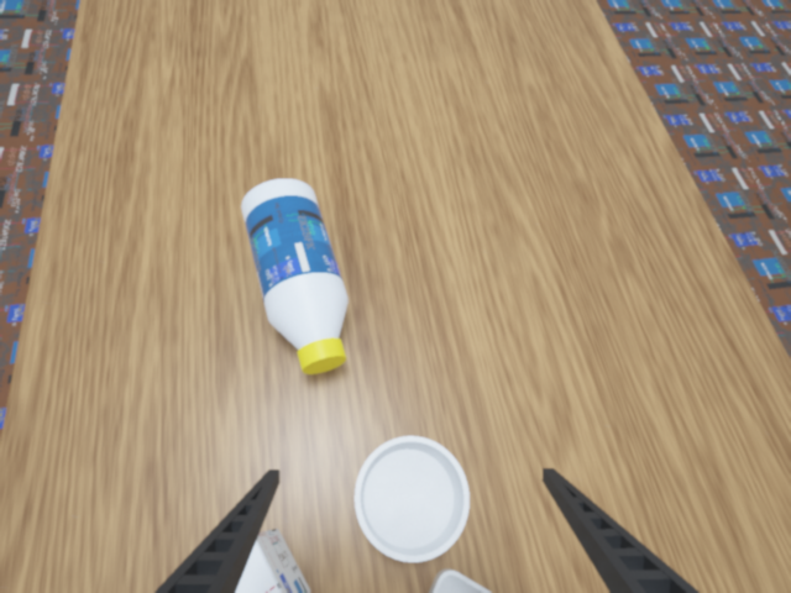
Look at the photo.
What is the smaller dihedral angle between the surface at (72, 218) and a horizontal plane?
~0 degrees
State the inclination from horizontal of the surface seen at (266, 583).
~0 degrees
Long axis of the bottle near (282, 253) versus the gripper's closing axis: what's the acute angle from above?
~72 degrees
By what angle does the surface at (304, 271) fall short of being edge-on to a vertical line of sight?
~84 degrees
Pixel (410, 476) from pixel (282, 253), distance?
~0.170 m
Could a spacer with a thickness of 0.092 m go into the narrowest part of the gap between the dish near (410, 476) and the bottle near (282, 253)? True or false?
false
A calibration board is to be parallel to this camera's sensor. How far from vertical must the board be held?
~64 degrees
